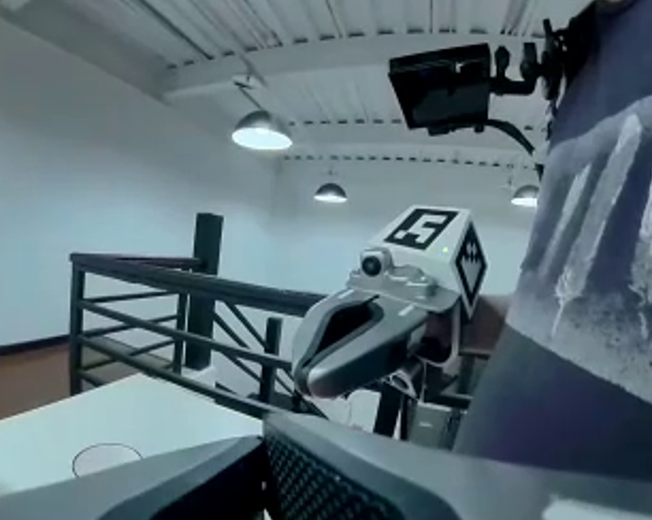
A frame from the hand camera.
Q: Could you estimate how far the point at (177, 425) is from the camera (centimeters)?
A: Maybe 52.5 centimeters.
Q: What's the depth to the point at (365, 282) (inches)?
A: Maybe 11.0 inches.
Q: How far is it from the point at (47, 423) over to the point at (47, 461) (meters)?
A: They're about 0.113 meters apart.
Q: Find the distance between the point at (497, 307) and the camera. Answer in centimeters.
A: I'd estimate 31.6 centimeters.
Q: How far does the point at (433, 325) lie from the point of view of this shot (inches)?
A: The camera is 9.7 inches from the point at (433, 325).
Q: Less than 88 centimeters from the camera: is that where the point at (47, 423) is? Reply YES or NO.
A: YES.
